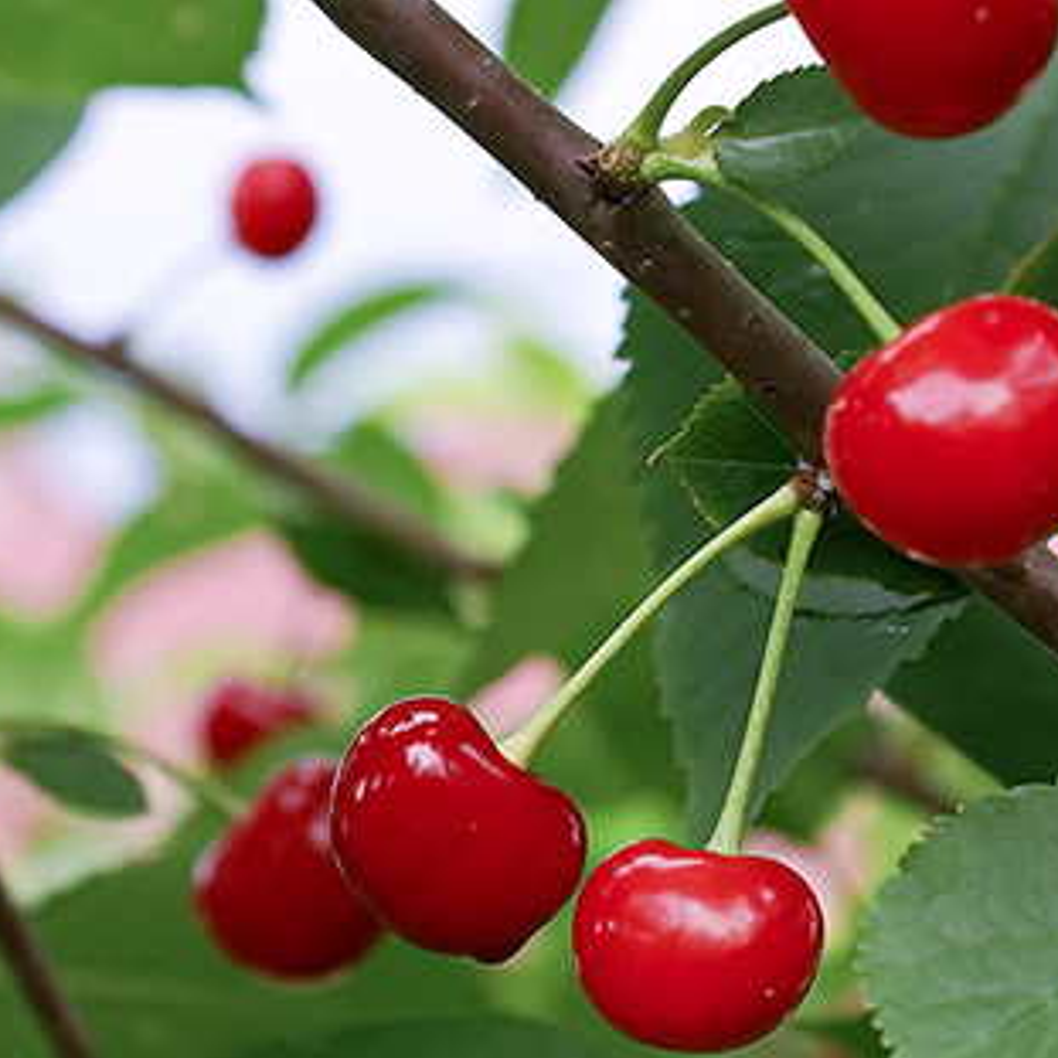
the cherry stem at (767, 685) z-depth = 24 centimetres
